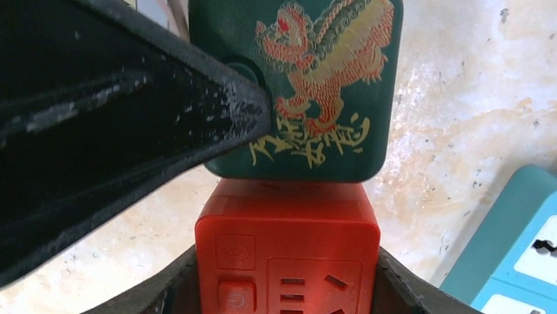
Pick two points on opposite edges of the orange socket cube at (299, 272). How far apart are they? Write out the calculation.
Physical span ≈ 5.6 cm
Edge pixels: (199, 268), (374, 275)
Span in pixels = √((374 − 199)² + (275 − 268)²) = 175 px
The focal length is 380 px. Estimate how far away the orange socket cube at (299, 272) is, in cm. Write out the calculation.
Distance from the camera = focal length × physical span / span in pixels = 380 × 5.6 / 175 = 12.2 cm
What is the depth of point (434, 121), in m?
0.19
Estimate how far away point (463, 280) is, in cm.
21.1
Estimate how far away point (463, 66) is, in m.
0.18
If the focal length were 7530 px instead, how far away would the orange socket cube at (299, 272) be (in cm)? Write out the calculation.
Distance from the camera = focal length × physical span / span in pixels = 7530 × 5.6 / 175 = 241.0 cm
